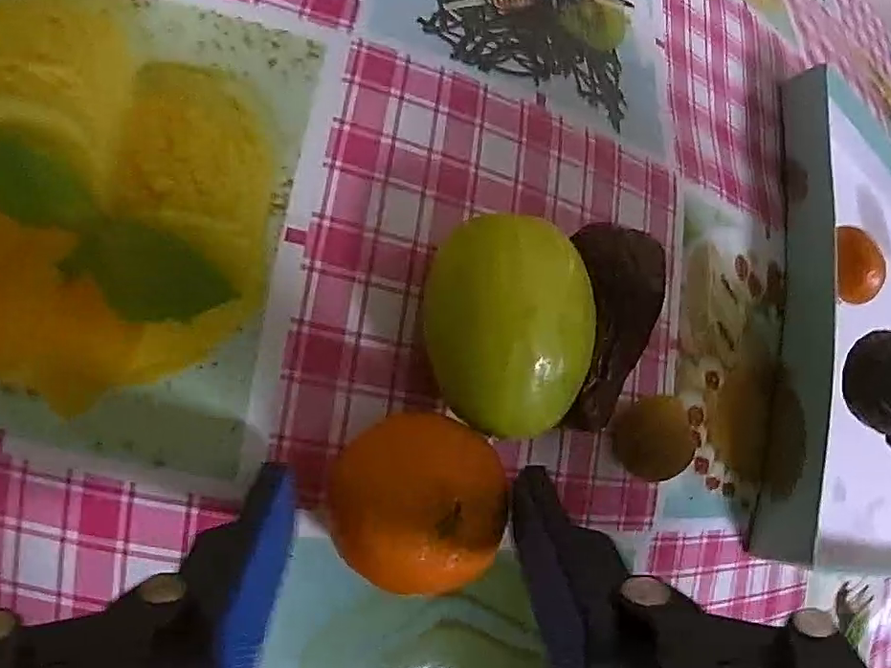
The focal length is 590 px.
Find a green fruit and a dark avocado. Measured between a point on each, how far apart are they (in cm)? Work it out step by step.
Green fruit: at (507, 334), depth ≈ 11.6 cm
Dark avocado: at (617, 320), depth ≈ 13.7 cm
Difference across the image ≈ 3.2 cm
Depth difference = 13.7 - 11.6 = 2.1 cm
Straight-line distance = √(difference across the image² + depth difference²) = √(3.2² + 2.1²) = 3.8 cm
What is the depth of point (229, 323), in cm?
12.7
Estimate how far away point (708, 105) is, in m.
0.209
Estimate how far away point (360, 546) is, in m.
0.107
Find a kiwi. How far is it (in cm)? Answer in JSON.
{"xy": [651, 436], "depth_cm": 15.0}
